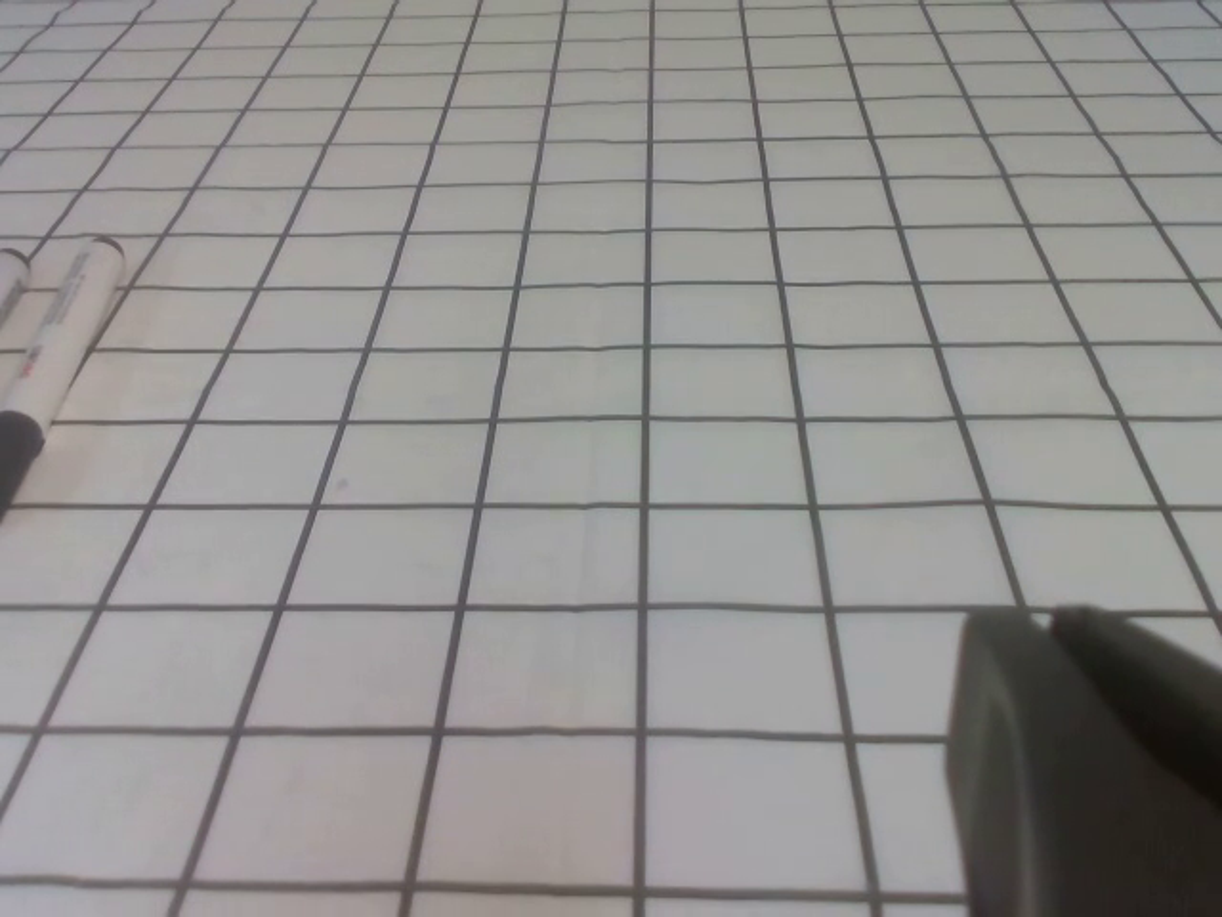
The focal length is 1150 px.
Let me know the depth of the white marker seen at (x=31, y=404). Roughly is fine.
370mm
